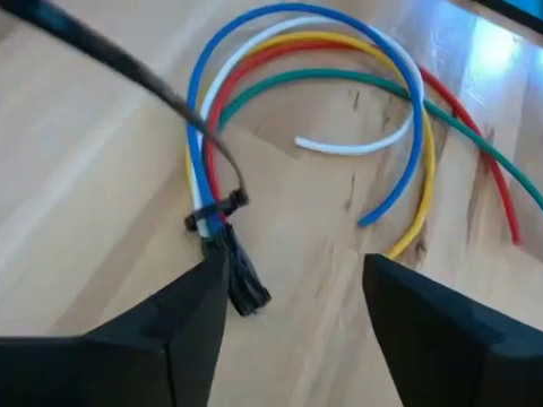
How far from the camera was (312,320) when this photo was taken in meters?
0.162

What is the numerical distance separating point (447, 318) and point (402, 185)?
0.144 metres

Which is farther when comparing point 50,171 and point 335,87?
point 335,87

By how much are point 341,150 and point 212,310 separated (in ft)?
0.465

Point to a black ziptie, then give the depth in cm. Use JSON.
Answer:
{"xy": [235, 200], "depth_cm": 16.7}

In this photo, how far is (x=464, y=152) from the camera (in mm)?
241

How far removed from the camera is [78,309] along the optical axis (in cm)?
13.4

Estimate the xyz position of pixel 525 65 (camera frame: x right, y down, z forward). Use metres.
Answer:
(0.202, -0.111, 0.302)

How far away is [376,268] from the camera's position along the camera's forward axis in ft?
0.317

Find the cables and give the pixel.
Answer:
(348, 149)

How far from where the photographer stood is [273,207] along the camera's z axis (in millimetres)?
180

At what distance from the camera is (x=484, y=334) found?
62 mm

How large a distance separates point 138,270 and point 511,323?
126mm

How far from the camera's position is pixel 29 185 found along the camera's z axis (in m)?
0.146

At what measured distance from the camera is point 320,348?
158 millimetres

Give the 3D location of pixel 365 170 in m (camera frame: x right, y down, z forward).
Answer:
(0.053, -0.019, 0.209)

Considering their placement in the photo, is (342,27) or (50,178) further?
(342,27)

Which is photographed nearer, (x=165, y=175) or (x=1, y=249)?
(x=1, y=249)

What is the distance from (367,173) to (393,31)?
127mm
